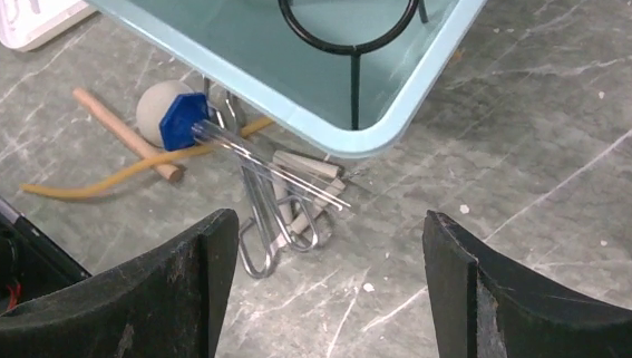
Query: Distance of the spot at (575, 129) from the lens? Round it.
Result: Roughly 13 inches.
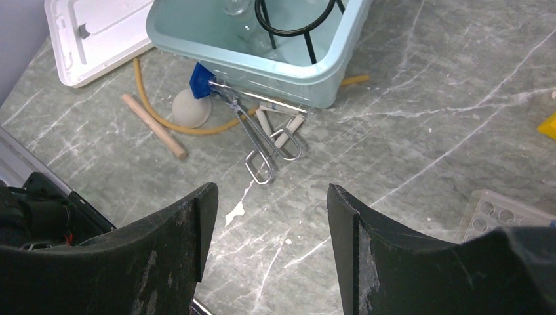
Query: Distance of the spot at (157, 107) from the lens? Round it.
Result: Roughly 18 inches.
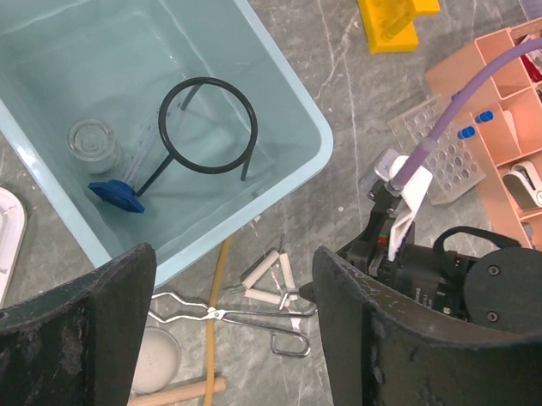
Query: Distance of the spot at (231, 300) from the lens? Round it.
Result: Roughly 16 inches.
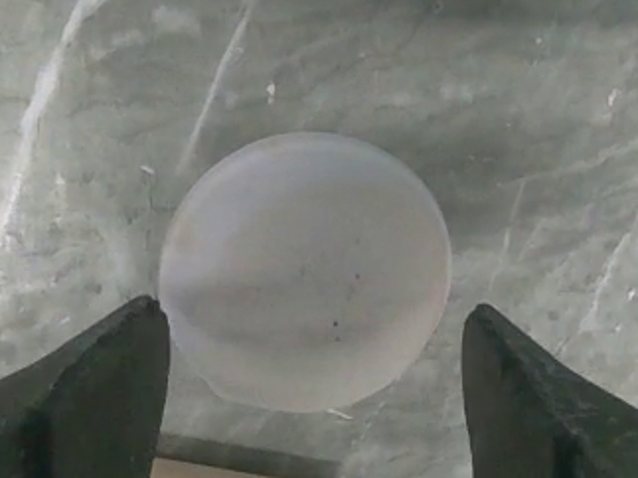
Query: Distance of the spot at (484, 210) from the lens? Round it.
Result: Roughly 8 inches.
